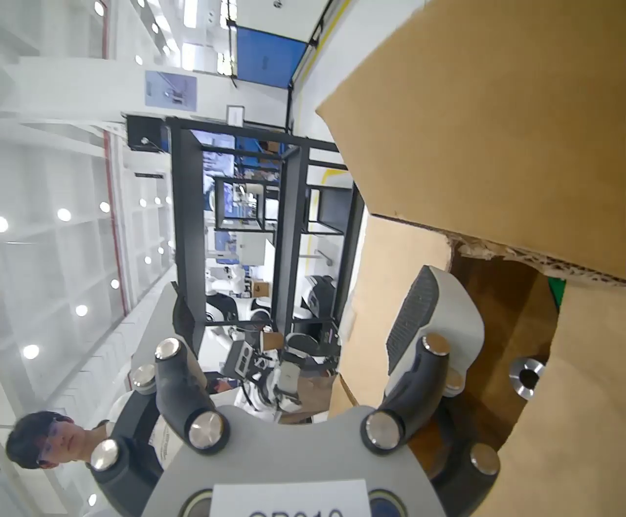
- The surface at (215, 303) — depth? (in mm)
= 1645
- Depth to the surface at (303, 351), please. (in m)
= 0.450
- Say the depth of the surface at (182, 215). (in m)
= 0.635
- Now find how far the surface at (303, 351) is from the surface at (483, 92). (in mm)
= 443
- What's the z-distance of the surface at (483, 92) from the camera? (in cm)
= 7.6
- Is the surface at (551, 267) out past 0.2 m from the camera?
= no
